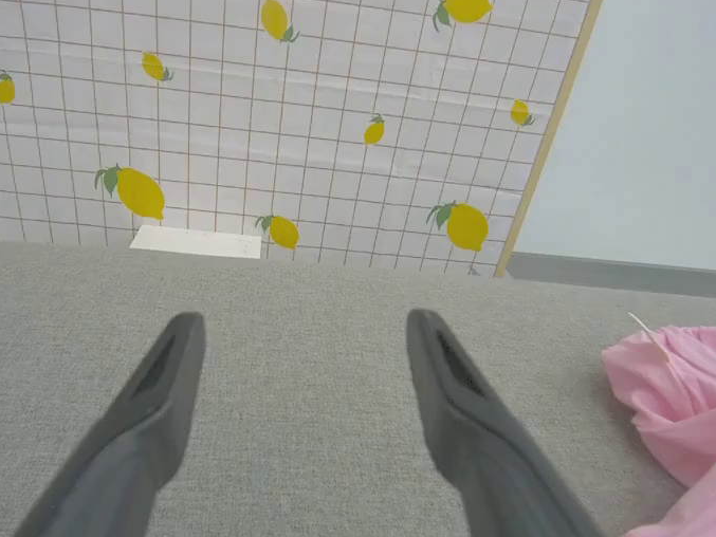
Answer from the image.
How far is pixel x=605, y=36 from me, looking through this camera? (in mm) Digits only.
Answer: 968
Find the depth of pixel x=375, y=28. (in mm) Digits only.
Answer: 756
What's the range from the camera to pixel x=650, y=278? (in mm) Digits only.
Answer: 1219
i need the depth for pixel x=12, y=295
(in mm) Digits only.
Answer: 313
